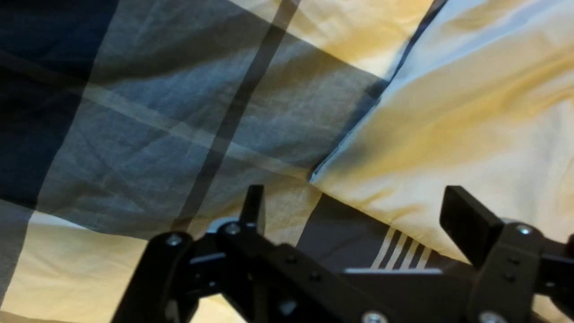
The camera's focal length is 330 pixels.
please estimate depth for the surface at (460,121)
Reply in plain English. In this image, the depth of the surface at (460,121) is roughly 9 inches.
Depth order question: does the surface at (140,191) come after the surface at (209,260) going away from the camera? Yes
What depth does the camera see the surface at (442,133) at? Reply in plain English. The surface at (442,133) sits 9 inches from the camera.
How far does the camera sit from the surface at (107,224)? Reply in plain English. As far as I can tell, the surface at (107,224) is 8 inches from the camera.
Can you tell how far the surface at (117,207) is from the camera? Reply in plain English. The surface at (117,207) has a depth from the camera of 8 inches.
